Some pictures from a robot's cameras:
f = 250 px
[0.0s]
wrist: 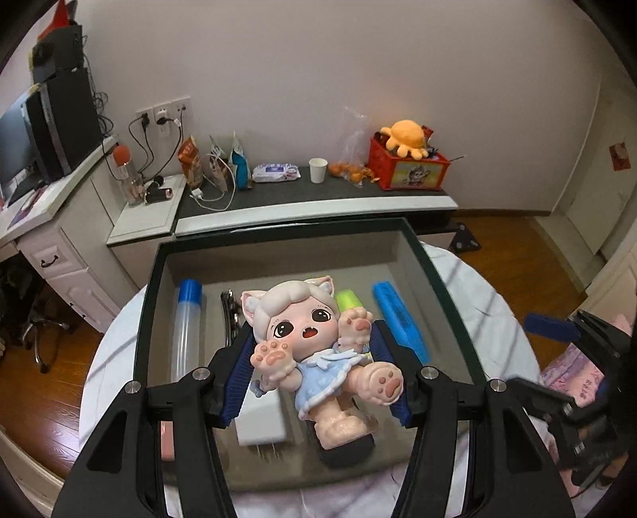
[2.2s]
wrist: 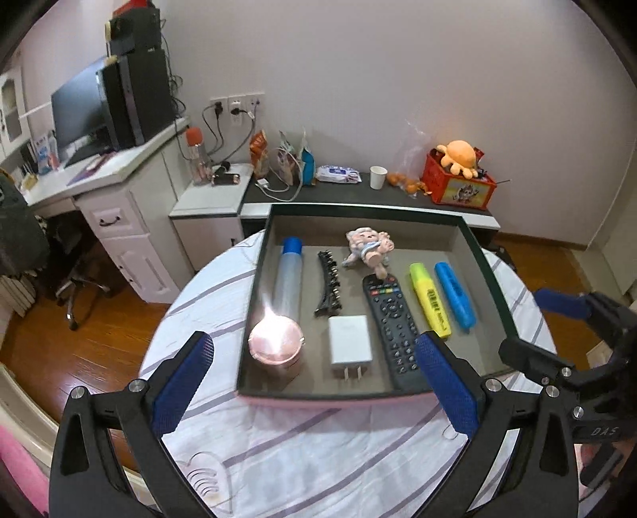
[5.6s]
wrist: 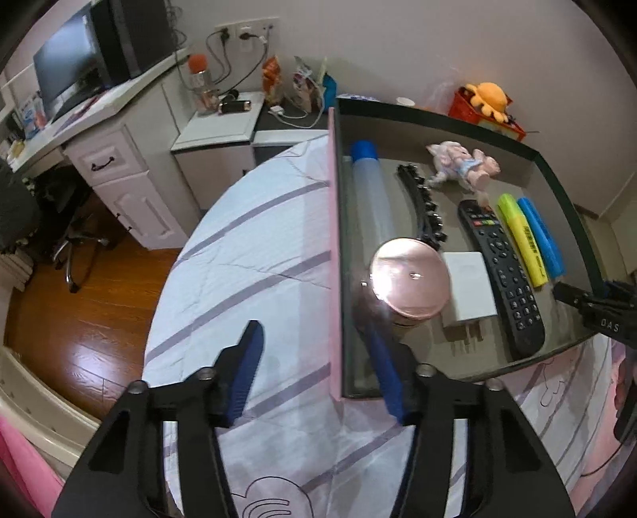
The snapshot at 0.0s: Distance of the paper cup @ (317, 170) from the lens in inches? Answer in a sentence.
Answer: It's roughly 36.6 inches from the lens.
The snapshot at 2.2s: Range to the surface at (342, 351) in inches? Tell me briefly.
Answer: Close to 8.5 inches.
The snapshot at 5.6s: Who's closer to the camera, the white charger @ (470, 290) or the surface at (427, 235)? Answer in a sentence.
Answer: The white charger @ (470, 290) is closer.
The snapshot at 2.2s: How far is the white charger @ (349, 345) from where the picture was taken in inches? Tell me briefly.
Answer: Roughly 8.7 inches.
